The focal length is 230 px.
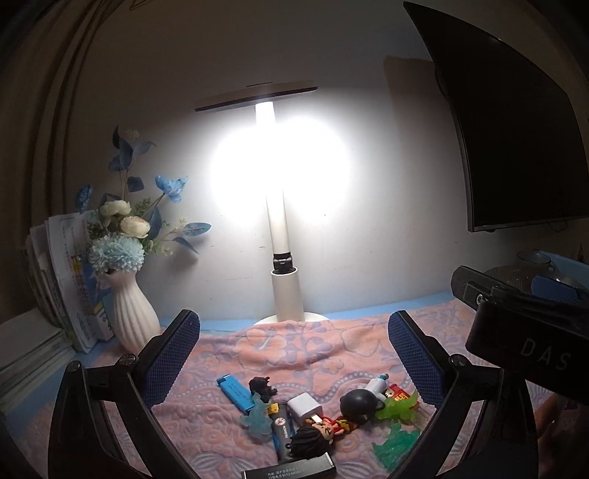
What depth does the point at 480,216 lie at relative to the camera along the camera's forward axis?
0.994ft

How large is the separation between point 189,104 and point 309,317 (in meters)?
0.514

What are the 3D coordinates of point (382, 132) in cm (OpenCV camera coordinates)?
(18.2, -22.7, 38.9)

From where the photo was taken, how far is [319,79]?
0.373 meters

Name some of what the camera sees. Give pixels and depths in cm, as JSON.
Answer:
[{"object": "black lighter", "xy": [281, 431], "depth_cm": 17.2}, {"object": "pink patterned towel", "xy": [295, 350], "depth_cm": 30.8}, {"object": "black ball-shaped toy", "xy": [359, 404], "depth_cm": 17.7}, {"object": "blue lighter", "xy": [238, 394], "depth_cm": 22.7}, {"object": "lit desk lamp", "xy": [285, 287], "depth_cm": 36.9}, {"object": "cartoon figure keychain", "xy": [316, 436], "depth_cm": 14.8}]

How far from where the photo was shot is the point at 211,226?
0.417 meters

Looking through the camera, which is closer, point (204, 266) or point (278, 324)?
point (278, 324)

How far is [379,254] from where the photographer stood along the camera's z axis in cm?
43.5

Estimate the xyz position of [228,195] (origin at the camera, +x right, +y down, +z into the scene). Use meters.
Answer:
(-0.125, -0.100, 0.427)

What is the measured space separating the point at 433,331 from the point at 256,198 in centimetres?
39.9

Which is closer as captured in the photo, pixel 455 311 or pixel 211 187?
pixel 455 311

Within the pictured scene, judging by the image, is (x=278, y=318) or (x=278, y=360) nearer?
(x=278, y=360)

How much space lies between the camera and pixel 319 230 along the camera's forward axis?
43.3cm

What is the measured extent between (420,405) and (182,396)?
29.6cm

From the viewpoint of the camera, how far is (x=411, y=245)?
42.8cm

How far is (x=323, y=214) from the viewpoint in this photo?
0.427 meters

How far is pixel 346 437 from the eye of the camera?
0.161 meters

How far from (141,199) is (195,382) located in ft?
1.269
